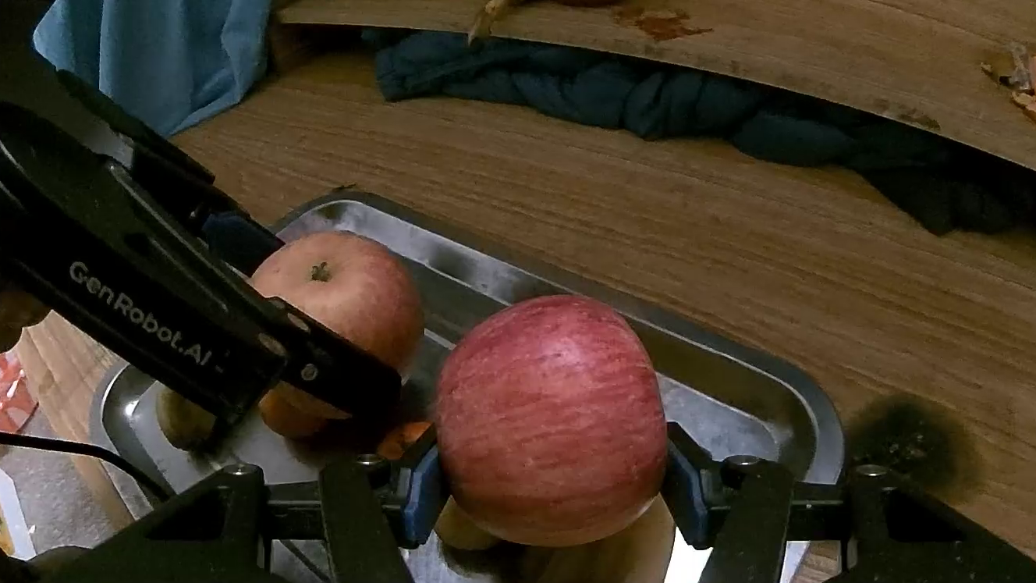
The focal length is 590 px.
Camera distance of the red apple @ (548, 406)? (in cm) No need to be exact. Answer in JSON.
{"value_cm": 10}
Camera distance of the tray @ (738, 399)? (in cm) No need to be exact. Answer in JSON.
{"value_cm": 21}
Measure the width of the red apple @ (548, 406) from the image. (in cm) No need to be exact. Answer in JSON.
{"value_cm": 4}
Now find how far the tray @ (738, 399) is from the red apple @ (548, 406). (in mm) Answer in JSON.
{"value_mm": 132}
